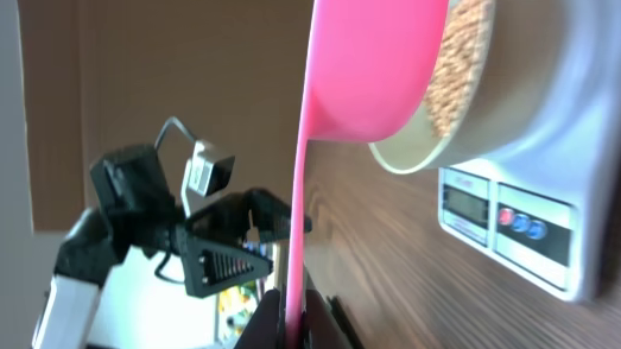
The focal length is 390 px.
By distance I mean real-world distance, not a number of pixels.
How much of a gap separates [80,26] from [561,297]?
1.105m

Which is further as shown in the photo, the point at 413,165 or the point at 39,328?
the point at 39,328

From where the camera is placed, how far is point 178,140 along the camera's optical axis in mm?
1031

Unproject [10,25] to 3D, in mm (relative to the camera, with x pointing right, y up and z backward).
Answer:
(-1579, 783, -1921)

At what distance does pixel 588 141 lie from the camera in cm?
21.9

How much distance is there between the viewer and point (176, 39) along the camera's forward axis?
98.0 centimetres

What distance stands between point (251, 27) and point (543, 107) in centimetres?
89.8

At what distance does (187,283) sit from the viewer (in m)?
0.356

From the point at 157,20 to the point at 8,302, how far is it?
216.5 centimetres

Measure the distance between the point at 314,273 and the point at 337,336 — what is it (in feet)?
2.894

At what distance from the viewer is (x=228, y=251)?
1.127ft

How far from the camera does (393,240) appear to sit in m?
0.506

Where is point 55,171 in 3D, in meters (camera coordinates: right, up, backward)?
(-0.690, 0.008, -1.005)

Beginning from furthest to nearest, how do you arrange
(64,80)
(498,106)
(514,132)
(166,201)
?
(64,80)
(166,201)
(514,132)
(498,106)

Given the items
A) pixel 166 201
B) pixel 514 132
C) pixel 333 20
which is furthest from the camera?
pixel 166 201

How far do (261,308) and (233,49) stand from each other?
3.311 ft

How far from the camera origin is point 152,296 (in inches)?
78.93

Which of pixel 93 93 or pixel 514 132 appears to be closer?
pixel 514 132

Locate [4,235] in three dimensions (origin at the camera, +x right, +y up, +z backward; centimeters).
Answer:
(-174.8, -35.0, -211.0)

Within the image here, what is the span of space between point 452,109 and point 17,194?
99.25 inches

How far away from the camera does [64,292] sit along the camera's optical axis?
0.433m

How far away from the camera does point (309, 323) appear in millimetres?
73

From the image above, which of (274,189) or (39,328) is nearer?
(39,328)
